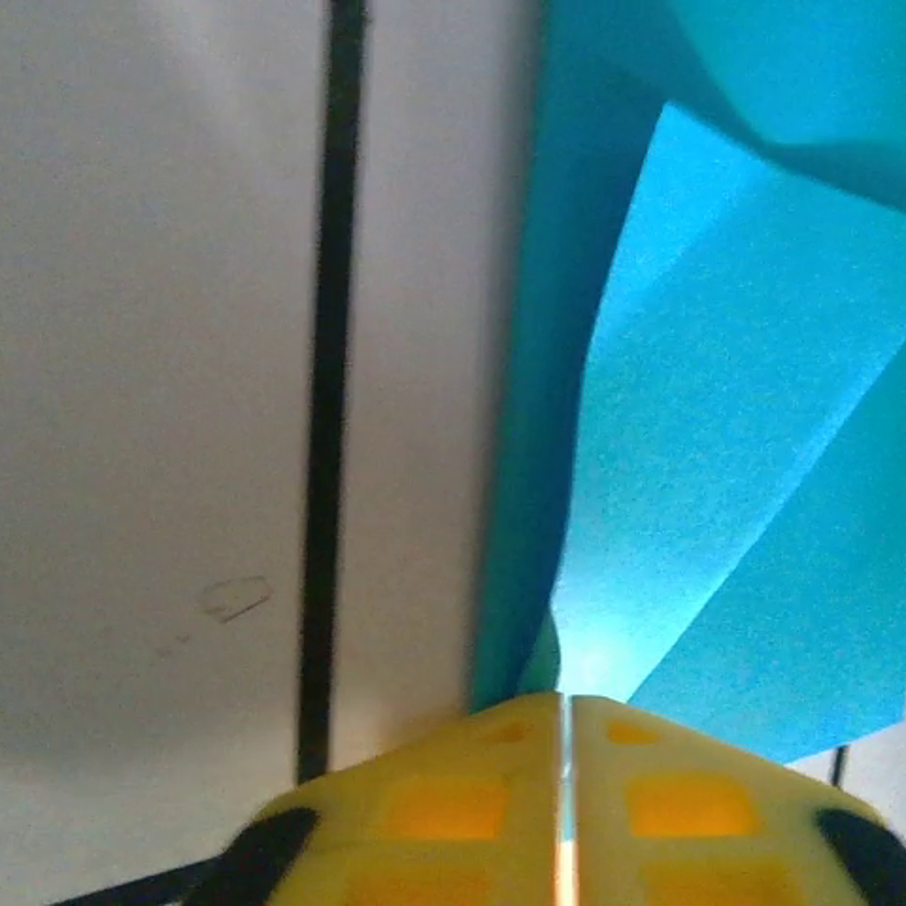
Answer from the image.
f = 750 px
[request] What lateral and vertical jog brings the TCP onto the line toward the turquoise sheet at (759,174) in mm? Return JSON. Use signs: + is right and up.
[reply] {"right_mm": 25, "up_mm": 62}
